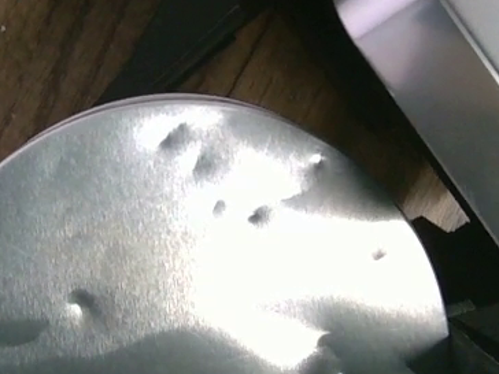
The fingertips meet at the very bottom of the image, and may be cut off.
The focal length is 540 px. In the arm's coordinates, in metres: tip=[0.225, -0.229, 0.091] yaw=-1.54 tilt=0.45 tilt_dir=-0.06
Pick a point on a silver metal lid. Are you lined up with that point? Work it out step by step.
Silver metal lid: pixel (177, 293)
Spot straight below the gripper: (178, 356)
Offset right in the image ≈ -0.001 m
Offset up in the image ≈ 0.015 m
Image right, in the arm's axes = (cos(yaw), sin(yaw)) = (cos(-1.54), sin(-1.54)) = (0.031, -1.000)
Image up, in the arm's axes = (-sin(yaw), cos(yaw)) = (1.000, 0.031)
Move = offset right × image right + offset up × image up = -0.001 × (0.031, -1.000) + 0.015 × (1.000, 0.031) = (0.015, 0.001) m
New position = tip + move = (0.225, -0.229) + (0.015, 0.001) = (0.240, -0.228) m
Distance to move = √(0.015² + 0.001²) = 0.015 m
Lined up (within 0.02 m)? 0.015 < 0.02, so yes
